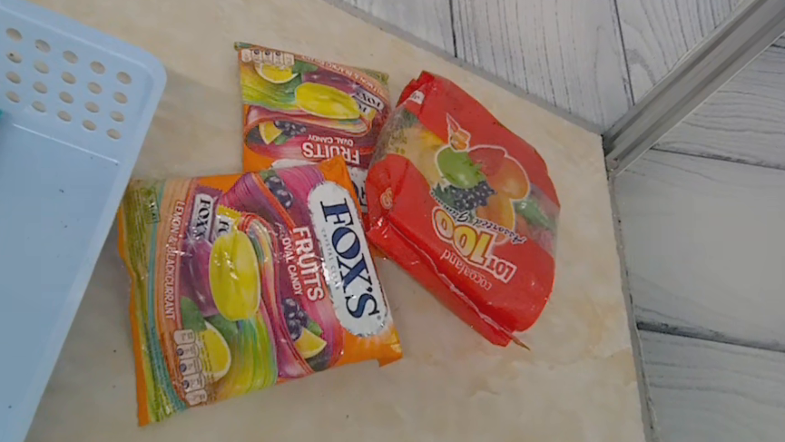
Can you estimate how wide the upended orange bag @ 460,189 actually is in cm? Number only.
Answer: 14.7
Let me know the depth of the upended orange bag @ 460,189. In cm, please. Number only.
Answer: 41.9
